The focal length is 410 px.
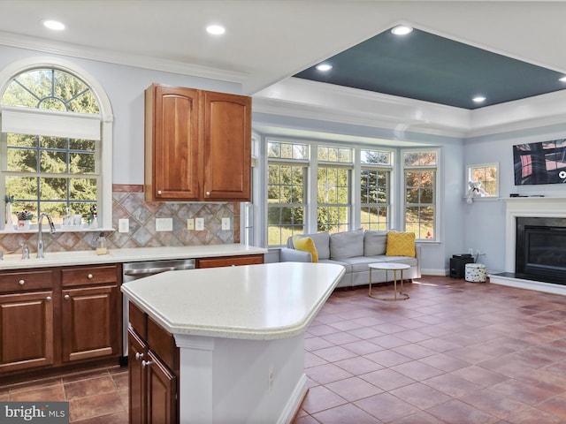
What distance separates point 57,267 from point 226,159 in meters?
1.76

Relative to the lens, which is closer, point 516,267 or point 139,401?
point 139,401

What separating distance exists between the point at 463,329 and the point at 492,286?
2.81 metres

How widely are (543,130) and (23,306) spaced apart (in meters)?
7.45

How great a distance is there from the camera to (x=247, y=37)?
3.47m

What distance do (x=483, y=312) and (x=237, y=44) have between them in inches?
166

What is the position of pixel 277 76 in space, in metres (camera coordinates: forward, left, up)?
(4.45, 0.06, 1.46)

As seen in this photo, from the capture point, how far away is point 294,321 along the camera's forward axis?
1.51 metres

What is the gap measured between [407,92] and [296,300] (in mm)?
5379

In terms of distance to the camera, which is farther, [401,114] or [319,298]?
[401,114]

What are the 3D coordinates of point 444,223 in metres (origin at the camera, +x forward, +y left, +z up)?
(7.74, -3.01, -0.21)

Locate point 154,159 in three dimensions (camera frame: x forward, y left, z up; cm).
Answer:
(376, 117, 48)

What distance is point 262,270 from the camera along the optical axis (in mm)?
2684

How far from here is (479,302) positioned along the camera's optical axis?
5.62 meters

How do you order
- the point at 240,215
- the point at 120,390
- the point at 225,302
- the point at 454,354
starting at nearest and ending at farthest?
the point at 225,302 → the point at 120,390 → the point at 454,354 → the point at 240,215

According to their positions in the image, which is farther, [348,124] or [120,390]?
[348,124]

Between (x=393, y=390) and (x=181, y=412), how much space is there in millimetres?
1882

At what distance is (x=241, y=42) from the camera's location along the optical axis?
359 cm

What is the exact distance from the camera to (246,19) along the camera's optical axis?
3.15 m

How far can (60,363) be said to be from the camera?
3.16m

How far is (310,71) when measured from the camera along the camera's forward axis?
5344 mm

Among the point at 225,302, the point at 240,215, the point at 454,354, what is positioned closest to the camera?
the point at 225,302

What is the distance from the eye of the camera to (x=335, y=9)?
2.92m
